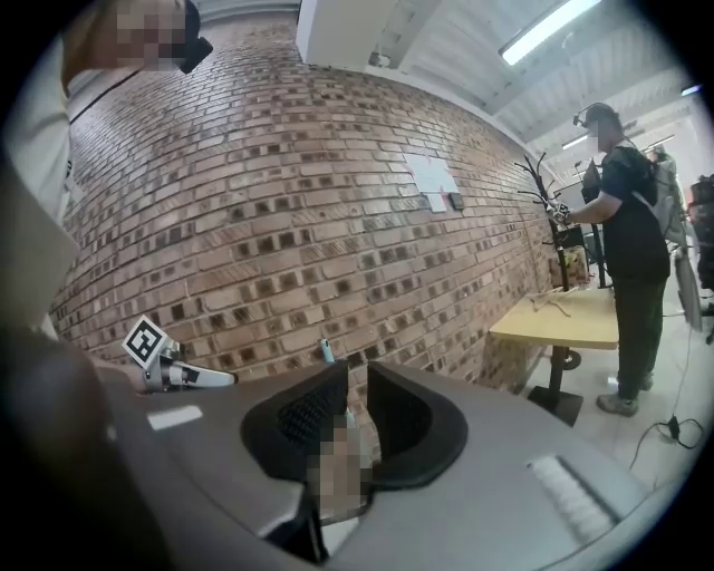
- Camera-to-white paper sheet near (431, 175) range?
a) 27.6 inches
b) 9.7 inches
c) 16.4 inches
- a
